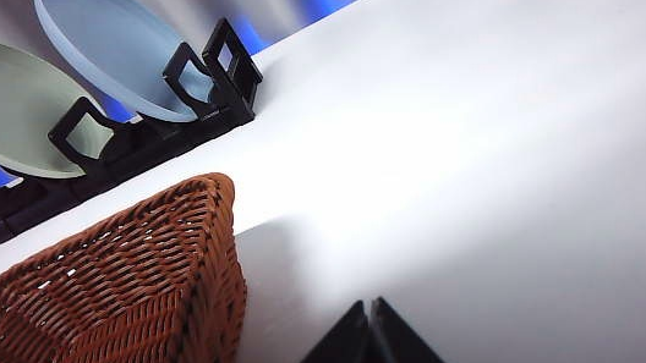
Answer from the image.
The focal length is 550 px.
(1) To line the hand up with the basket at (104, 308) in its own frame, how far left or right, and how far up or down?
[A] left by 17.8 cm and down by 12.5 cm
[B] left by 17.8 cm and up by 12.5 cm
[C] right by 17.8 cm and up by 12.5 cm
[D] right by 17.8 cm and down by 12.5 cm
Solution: [A] left by 17.8 cm and down by 12.5 cm
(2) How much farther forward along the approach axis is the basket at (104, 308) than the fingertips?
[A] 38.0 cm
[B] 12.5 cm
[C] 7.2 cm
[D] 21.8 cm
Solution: [D] 21.8 cm
